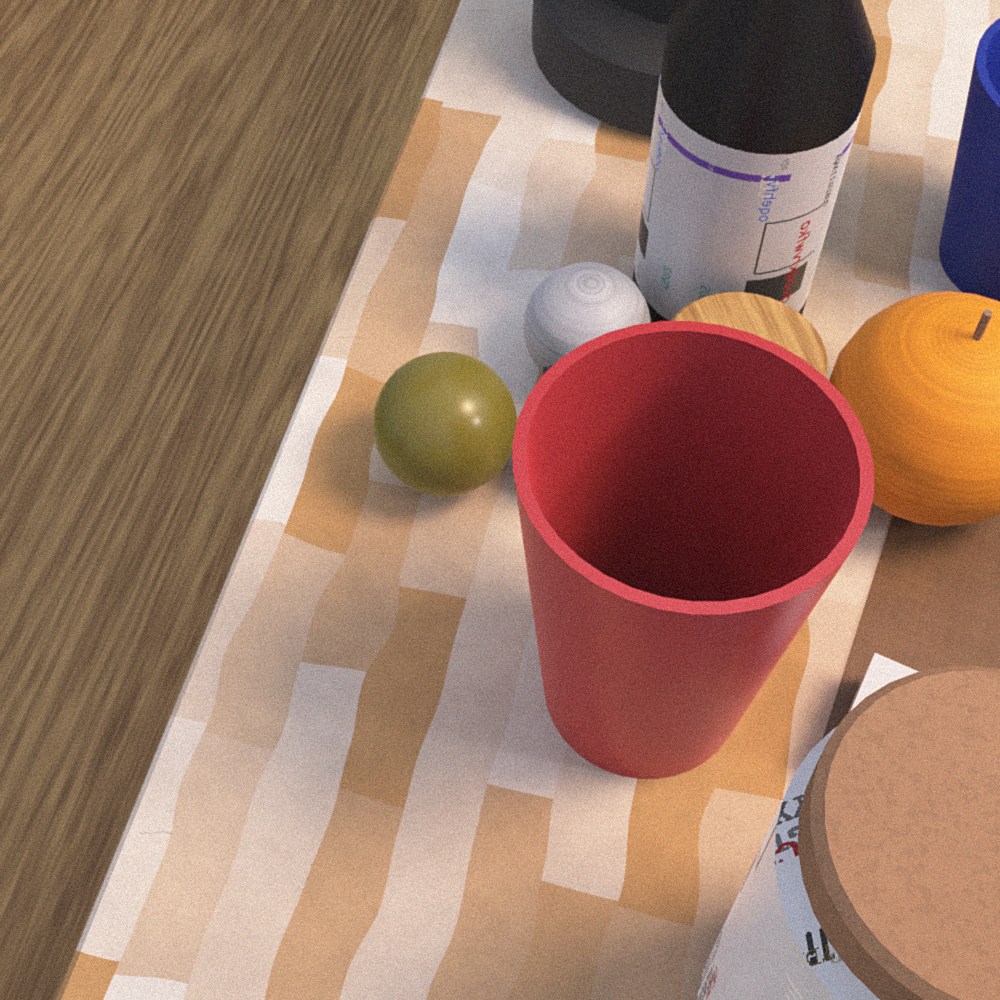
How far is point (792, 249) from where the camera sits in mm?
424

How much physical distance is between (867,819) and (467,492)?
20.5 cm

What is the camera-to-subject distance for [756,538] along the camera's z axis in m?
0.366

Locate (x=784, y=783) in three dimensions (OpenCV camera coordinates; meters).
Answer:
(0.076, 0.076, 0.384)

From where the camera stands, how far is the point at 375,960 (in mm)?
356

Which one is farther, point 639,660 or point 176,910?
point 176,910

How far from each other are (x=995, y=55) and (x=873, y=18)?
13.1 centimetres

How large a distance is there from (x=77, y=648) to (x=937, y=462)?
37.61 inches

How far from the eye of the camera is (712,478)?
0.364 metres

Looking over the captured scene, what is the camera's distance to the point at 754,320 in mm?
422

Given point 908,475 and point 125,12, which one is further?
point 125,12

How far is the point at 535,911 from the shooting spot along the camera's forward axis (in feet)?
1.193

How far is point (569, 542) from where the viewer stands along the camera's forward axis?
37.1cm

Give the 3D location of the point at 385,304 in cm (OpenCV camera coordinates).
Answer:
(-3.8, -6.5, 47.8)

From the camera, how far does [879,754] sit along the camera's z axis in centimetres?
24.6

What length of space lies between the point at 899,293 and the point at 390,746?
0.235 m

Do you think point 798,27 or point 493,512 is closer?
point 798,27
